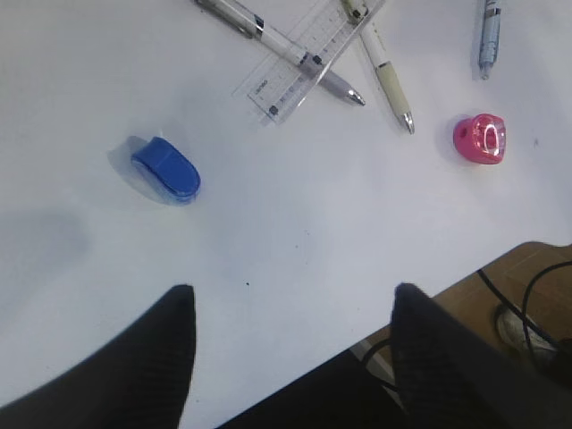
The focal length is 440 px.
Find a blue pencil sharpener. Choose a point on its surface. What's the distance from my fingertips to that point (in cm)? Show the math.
Where the fingertips would meet: at (294, 315), depth ≈ 12.0 cm
Blue pencil sharpener: at (166, 168), depth ≈ 22.7 cm
Forward = object depth - fingertip depth = 22.7 - 12.0 = 10.7 cm
Right of the fingertips ≈ -6.4 cm
Down from the fingertips ≈ -4.8 cm
Total distance = √(forward² + right² + down²) = √(10.7² + (-6.4)² + (-4.8)²) = 13.4 cm
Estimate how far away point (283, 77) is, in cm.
29.4
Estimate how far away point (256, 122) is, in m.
0.285
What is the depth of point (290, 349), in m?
0.282
